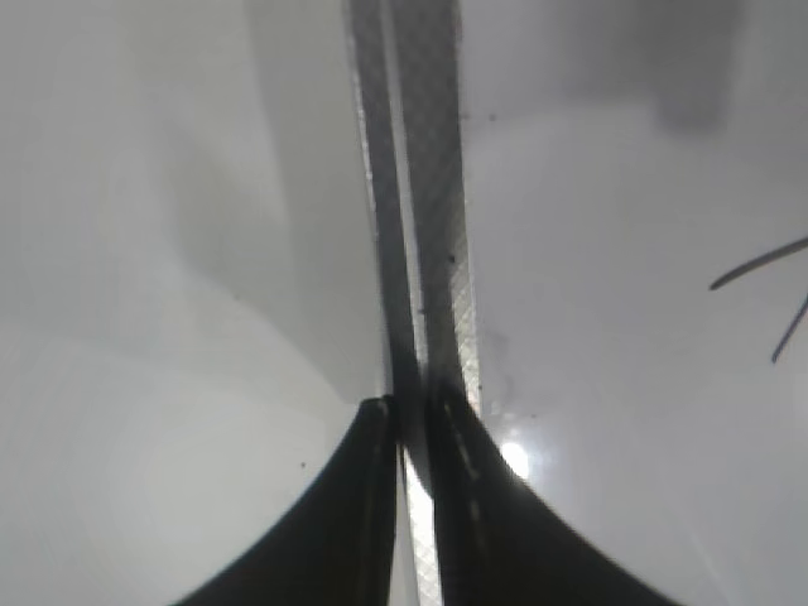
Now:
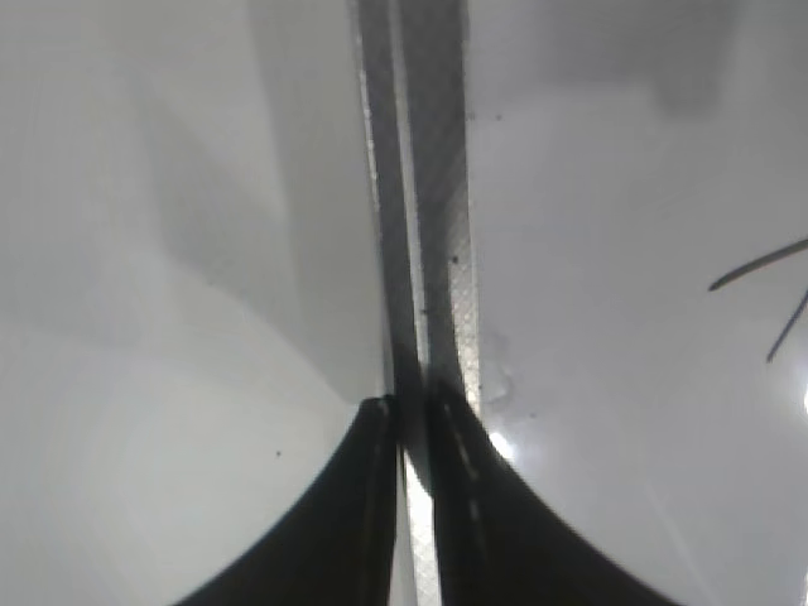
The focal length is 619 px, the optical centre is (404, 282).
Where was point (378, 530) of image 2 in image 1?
on the gripper
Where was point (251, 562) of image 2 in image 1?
on the gripper
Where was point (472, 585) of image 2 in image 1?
on the gripper
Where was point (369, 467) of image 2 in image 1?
on the gripper
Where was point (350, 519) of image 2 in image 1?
on the gripper
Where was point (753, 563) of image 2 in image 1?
[782, 580]
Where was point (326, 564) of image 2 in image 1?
on the gripper
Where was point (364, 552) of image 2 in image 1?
on the gripper
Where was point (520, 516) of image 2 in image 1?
on the gripper
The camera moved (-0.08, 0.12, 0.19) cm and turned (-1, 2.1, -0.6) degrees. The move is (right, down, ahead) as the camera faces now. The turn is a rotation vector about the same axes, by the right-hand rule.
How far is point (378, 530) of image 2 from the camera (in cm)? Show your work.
Match in image 1: it moves with the camera, so can't triangulate
Depth ≈ 7.9 cm
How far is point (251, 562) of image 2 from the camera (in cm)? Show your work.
Match in image 1: it moves with the camera, so can't triangulate
Depth ≈ 6.8 cm
